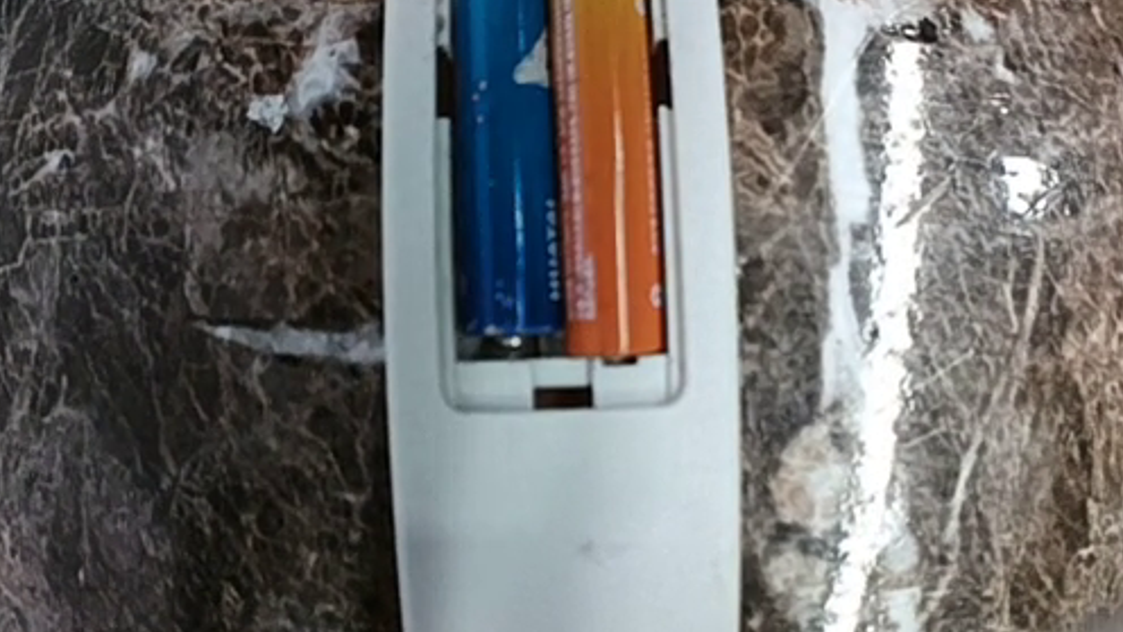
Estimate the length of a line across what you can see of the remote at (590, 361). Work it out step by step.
True span ≈ 3.5 cm
Edges: (386, 365), (739, 359)
Span in pixels = √((739 - 386)² + (365 - 359)²) = 353 px
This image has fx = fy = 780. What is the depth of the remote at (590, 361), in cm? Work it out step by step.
Depth = focal length · true span / span in pixels = 780 · 3.5 / 353 = 7.7 cm
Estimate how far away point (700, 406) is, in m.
0.075
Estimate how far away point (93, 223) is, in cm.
10.1
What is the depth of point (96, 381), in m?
0.101
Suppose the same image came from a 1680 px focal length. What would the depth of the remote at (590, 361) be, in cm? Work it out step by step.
Depth = focal length · true span / span in pixels = 1680 · 3.5 / 353 = 16.7 cm
